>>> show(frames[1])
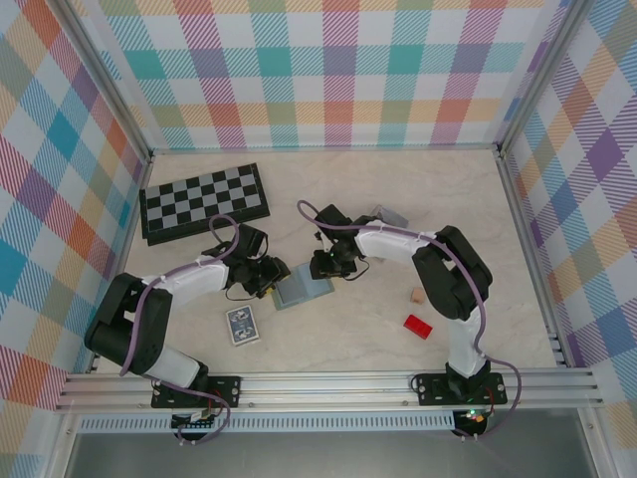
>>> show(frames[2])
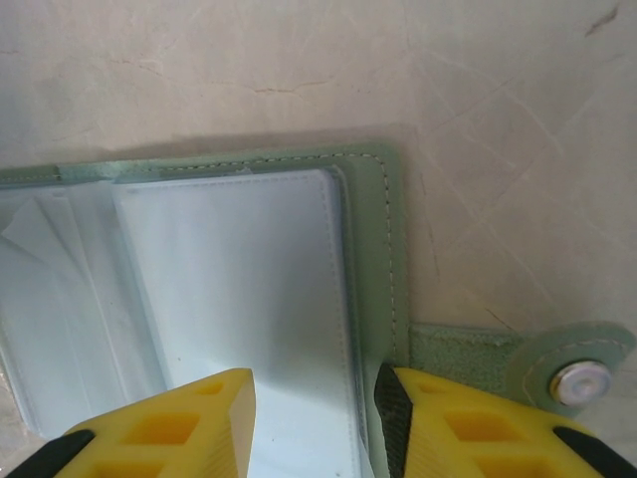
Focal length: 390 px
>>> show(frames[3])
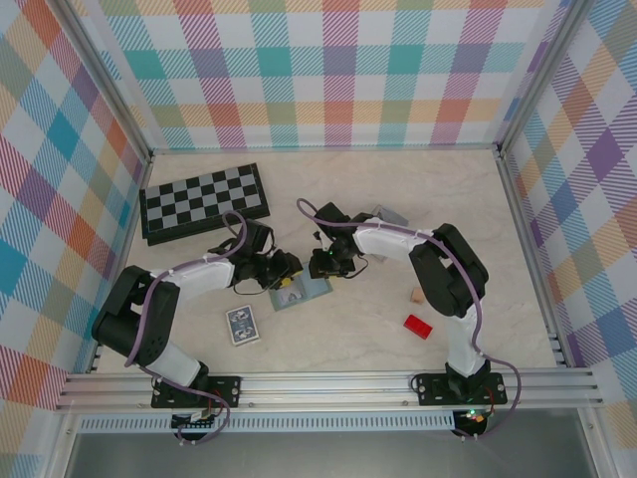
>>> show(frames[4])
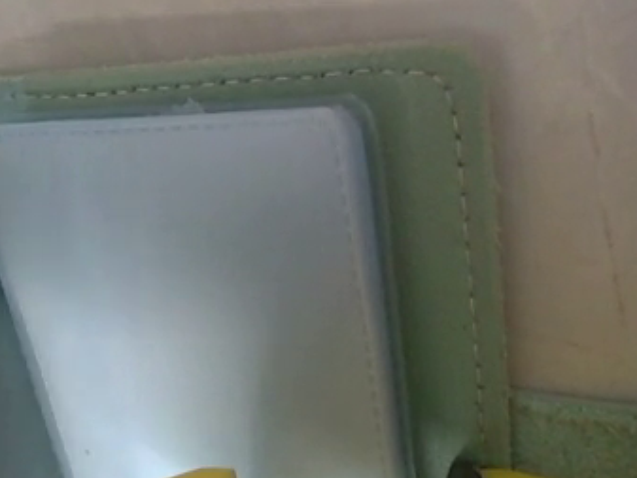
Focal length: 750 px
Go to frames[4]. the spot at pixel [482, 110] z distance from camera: 7.6 centimetres
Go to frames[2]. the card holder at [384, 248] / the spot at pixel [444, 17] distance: 4.5 centimetres
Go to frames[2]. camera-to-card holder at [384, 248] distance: 8.3 centimetres
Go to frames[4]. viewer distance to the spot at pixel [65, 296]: 10.2 centimetres
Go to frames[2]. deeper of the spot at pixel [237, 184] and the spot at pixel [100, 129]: The spot at pixel [100, 129]
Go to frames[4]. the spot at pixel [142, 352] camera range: 9.9 centimetres
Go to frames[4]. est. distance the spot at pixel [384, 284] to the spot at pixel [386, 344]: 0.7 centimetres
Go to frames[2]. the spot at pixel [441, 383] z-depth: 7.9 centimetres
